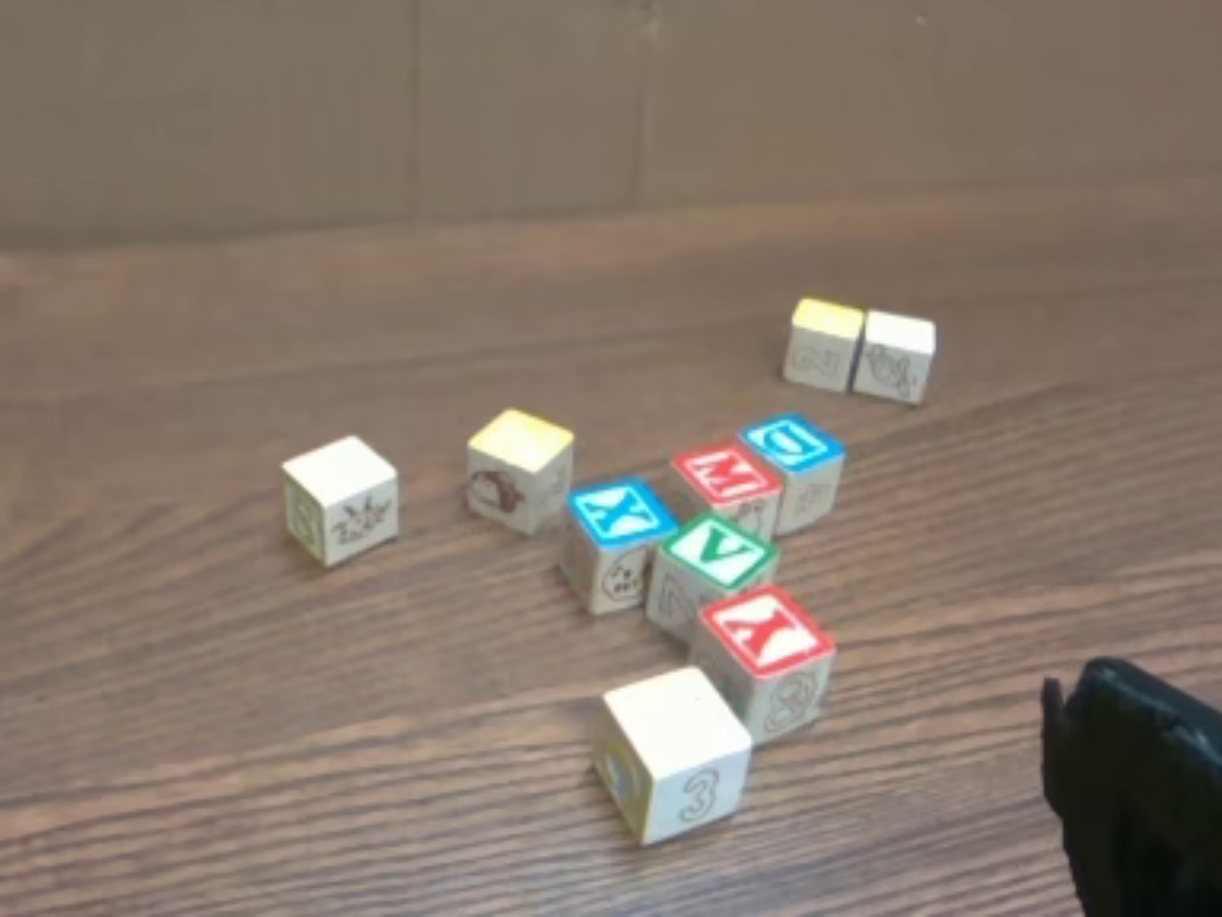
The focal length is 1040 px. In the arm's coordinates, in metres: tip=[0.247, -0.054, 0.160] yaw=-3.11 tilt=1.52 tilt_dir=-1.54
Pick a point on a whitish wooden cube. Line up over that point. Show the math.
Whitish wooden cube: at (669, 730)
Where the gripper would land: below the picture
Gap right in the picture ≈ 0.051 m
Gap up in the picture ≈ 0.121 m
Picture right, in the arm's axes = (cos(yaw), sin(yaw)) = (cos(-3.11), sin(-3.11)) = (-1.000, -0.032)
Picture up, in the arm's axes = (-sin(yaw), cos(yaw)) = (0.032, -1.000)
Move = gap right × picture right + gap up × picture up = 0.051 × (-1.000, -0.032) + 0.121 × (0.032, -1.000) = (-0.047, -0.123) m
New position = tip + move = (0.247, -0.054) + (-0.047, -0.123) = (0.200, -0.177) m
Distance to move = √((-0.047)² + (-0.123)²) = 0.132 m
Lined up before the move (within 0.02 m)? 0.132 ≥ 0.02, so no
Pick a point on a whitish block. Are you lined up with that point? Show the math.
Whitish block: at (520, 450)
Where the gripper would land: below the picture
Gap right in the picture ≈ 0.011 m
Gap up in the picture ≈ 0.245 m
Picture right, in the arm's axes = (cos(yaw), sin(yaw)) = (cos(-3.11), sin(-3.11)) = (-1.000, -0.032)
Picture up, in the arm's axes = (-sin(yaw), cos(yaw)) = (0.032, -1.000)
Move = gap right × picture right + gap up × picture up = 0.011 × (-1.000, -0.032) + 0.245 × (0.032, -1.000) = (-0.003, -0.245) m
New position = tip + move = (0.247, -0.054) + (-0.003, -0.245) = (0.244, -0.299) m
Distance to move = √((-0.003)² + (-0.245)²) = 0.245 m
Lined up (within 0.02 m)? 0.245 ≥ 0.02, so no
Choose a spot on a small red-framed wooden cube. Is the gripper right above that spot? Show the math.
Small red-framed wooden cube: at (733, 482)
Where the gripper would land: below the picture
Gap right in the picture ≈ 0.086 m
Gap up in the picture ≈ 0.231 m
Picture right, in the arm's axes = (cos(yaw), sin(yaw)) = (cos(-3.11), sin(-3.11)) = (-1.000, -0.032)
Picture up, in the arm's axes = (-sin(yaw), cos(yaw)) = (0.032, -1.000)
Move = gap right × picture right + gap up × picture up = 0.086 × (-1.000, -0.032) + 0.231 × (0.032, -1.000) = (-0.079, -0.234) m
New position = tip + move = (0.247, -0.054) + (-0.079, -0.234) = (0.168, -0.288) m
Distance to move = √((-0.079)² + (-0.234)²) = 0.247 m
Lined up (within 0.02 m)? 0.247 ≥ 0.02, so no
